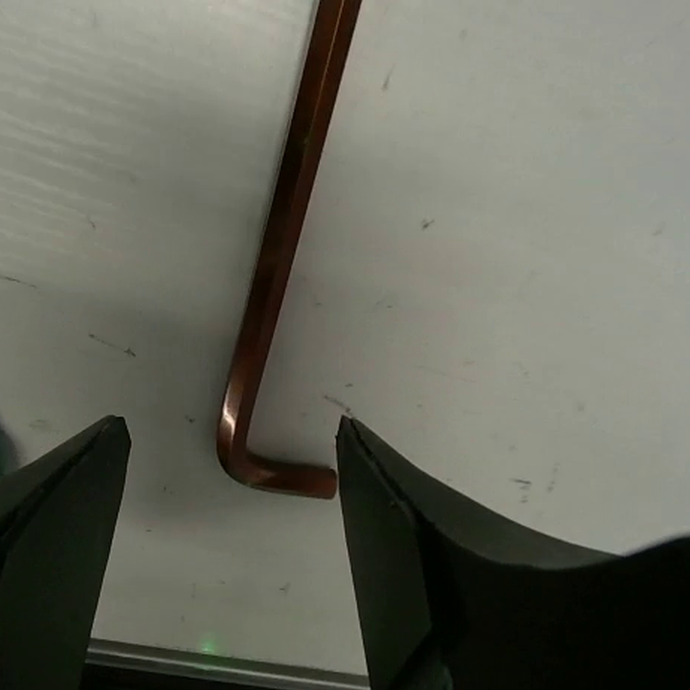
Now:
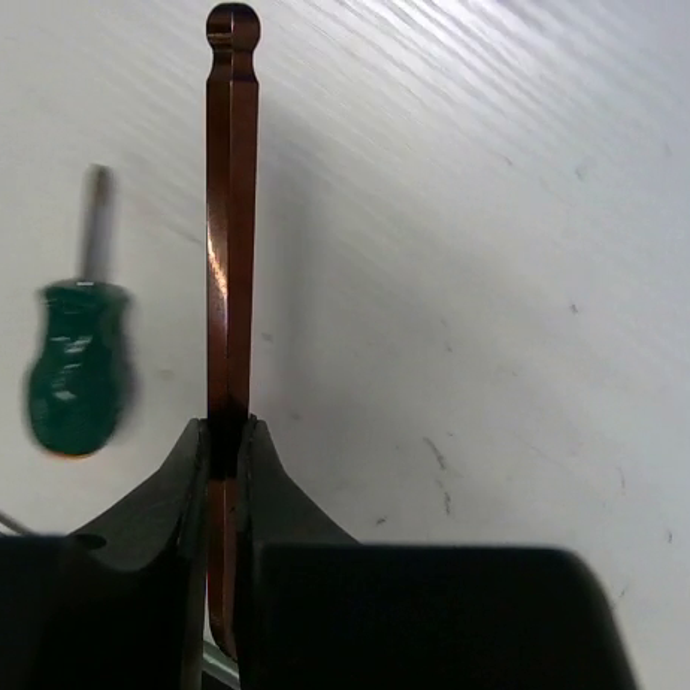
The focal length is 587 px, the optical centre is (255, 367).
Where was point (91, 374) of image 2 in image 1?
out of view
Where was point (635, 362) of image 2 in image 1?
[498, 258]
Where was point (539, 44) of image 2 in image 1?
out of view
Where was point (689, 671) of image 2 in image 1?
[625, 513]
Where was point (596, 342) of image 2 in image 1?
[457, 251]
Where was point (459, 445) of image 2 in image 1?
[361, 392]
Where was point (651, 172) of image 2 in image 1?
[455, 65]
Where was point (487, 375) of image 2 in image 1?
[364, 317]
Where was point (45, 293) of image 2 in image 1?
out of view
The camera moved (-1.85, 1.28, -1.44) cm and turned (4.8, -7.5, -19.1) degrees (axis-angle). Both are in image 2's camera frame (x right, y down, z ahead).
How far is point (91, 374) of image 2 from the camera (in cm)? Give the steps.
In image 1: out of view, so can't triangulate
Depth by eye ≈ 19.4 cm
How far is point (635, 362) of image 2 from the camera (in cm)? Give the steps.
In image 1: (498, 258)
Lens distortion: small
Corrected for the turn = (498, 258) rotated by (-4.8, 7.5, 19.1) degrees = (607, 405)
Shift in y = 405 - 362 = 43 px
Pixels from centre = 405 - 367 = 38 px
Depth = (focal length · move down - pixels from centre · move ahead) / shift = (587 · 1.28 - 38 · (-1.44)) / 43 = (751.36 - (-54.72)) / 43 = 806.08 / 43 = 18.7 cm
